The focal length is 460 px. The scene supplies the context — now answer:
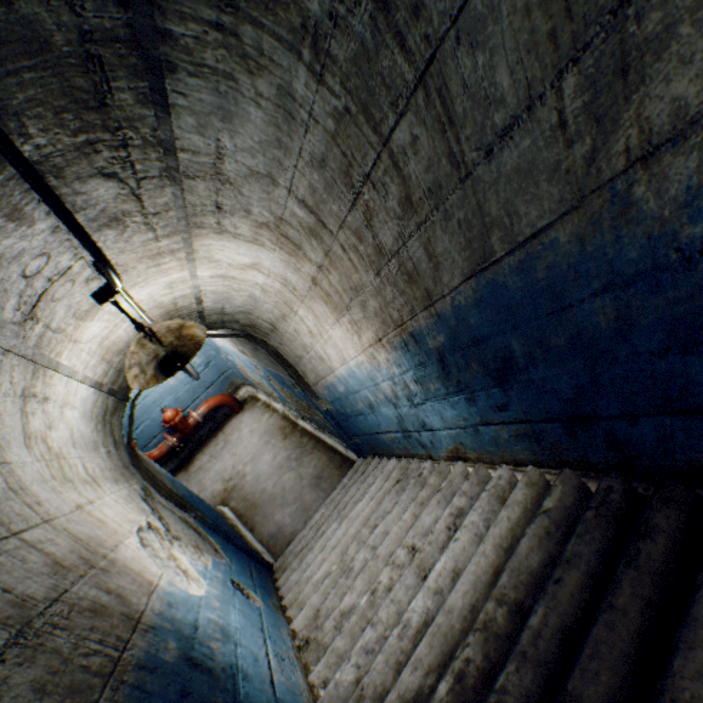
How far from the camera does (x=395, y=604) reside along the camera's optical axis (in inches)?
114

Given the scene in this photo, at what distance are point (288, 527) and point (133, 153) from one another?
5471 millimetres

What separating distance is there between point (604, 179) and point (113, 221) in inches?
71.2

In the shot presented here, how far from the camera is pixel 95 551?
2224 millimetres

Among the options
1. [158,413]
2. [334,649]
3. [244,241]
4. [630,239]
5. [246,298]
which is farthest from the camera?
[158,413]

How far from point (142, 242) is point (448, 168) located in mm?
1536

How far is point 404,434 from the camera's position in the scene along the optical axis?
407cm

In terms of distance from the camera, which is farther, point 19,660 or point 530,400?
point 530,400

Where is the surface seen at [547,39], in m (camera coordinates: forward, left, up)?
(0.91, -0.43, 0.68)

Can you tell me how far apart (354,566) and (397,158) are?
3277mm

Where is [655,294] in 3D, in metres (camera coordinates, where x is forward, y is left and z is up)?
(1.20, -0.85, 0.16)

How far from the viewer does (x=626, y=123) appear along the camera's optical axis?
925mm

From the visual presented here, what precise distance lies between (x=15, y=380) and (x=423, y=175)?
185 centimetres

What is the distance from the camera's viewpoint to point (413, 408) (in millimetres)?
3380

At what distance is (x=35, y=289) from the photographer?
189 centimetres

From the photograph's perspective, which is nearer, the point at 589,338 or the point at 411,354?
the point at 589,338

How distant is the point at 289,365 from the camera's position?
500cm

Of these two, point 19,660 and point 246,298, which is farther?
point 246,298

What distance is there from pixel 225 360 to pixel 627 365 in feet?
24.3

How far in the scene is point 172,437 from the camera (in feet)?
25.7

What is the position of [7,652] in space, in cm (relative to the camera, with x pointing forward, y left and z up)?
(128, 84, -74)

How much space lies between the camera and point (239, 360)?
24.1 ft

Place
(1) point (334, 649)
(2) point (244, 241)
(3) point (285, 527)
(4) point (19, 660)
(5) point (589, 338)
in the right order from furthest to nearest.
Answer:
(3) point (285, 527) > (1) point (334, 649) > (2) point (244, 241) > (5) point (589, 338) > (4) point (19, 660)
